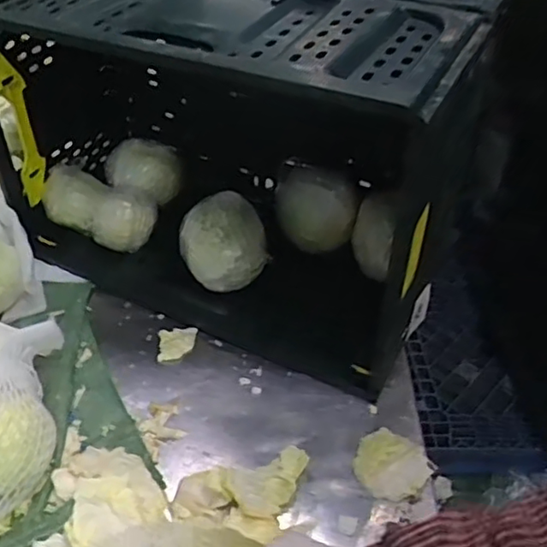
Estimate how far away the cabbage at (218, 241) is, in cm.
88.3
